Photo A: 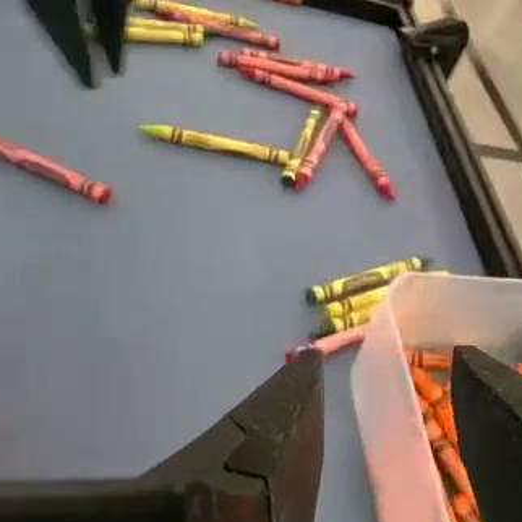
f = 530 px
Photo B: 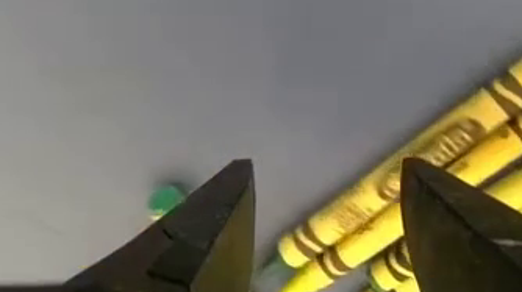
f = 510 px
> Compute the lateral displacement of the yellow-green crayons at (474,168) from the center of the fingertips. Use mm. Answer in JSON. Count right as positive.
{"right_mm": 34}
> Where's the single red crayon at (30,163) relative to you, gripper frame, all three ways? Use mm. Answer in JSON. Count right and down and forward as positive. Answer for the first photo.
{"right_mm": -170, "down_mm": -20, "forward_mm": 180}
